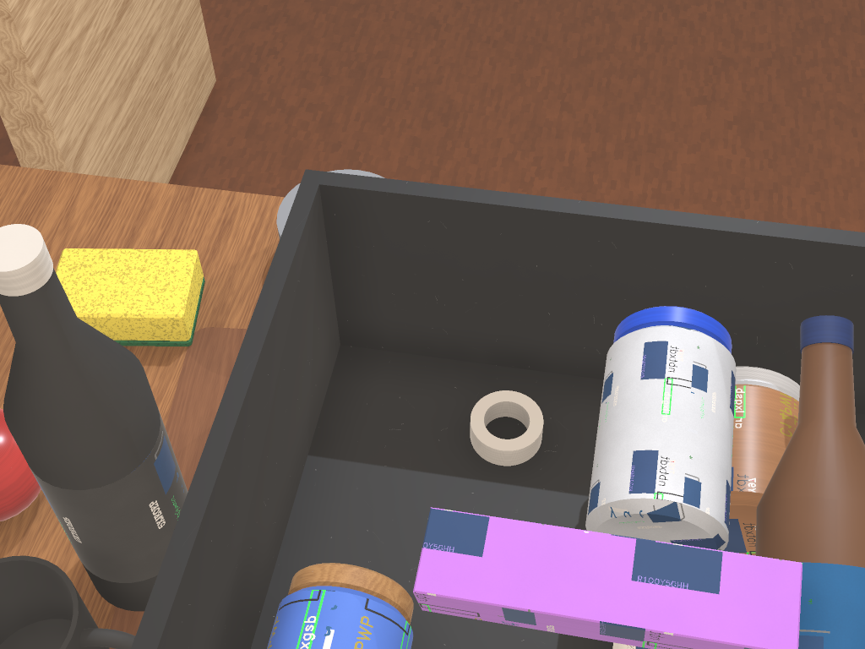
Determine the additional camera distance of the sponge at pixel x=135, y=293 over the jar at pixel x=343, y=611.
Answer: 21.5 cm.
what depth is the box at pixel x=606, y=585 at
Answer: 57.6 cm.
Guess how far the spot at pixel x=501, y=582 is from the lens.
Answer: 58.4 cm.
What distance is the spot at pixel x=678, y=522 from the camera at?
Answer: 61.6 cm.
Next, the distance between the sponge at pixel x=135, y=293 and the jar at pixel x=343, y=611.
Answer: 33.2 cm.
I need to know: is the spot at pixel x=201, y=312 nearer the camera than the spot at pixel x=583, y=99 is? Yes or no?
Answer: Yes.
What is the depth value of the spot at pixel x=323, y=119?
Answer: 231.4 cm.
